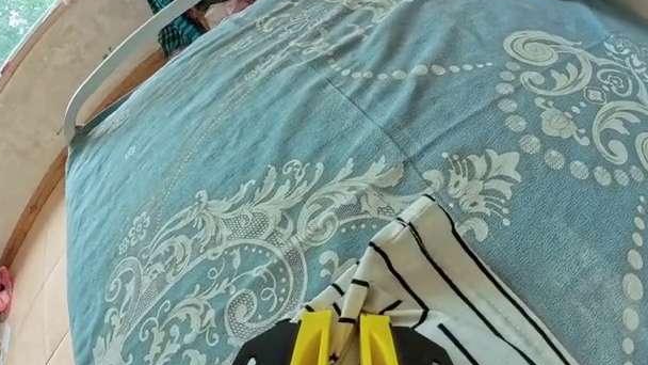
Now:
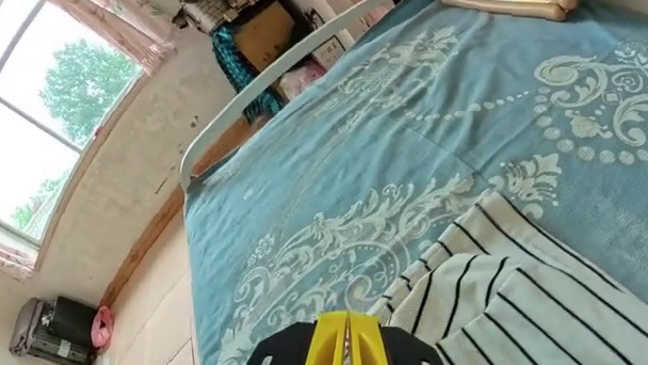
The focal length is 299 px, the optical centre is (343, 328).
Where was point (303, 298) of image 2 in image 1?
[176, 310]
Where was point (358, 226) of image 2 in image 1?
[247, 216]
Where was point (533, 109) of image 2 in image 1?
[495, 87]
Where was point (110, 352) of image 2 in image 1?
[11, 319]
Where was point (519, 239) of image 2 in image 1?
[454, 278]
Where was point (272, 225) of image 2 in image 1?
[150, 200]
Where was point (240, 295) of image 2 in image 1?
[111, 292]
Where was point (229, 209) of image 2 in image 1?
[109, 172]
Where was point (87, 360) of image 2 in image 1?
out of view
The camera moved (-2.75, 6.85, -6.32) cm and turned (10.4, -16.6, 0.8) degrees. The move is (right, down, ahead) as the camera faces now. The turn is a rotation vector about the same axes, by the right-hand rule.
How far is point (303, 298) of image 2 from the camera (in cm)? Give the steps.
Same point in image 1: (176, 310)
Lens distortion: too large to triangulate
Estimated depth: about 34.7 cm
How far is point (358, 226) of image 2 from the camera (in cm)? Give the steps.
Same point in image 1: (247, 216)
Lens distortion: too large to triangulate
Estimated depth: about 34.0 cm
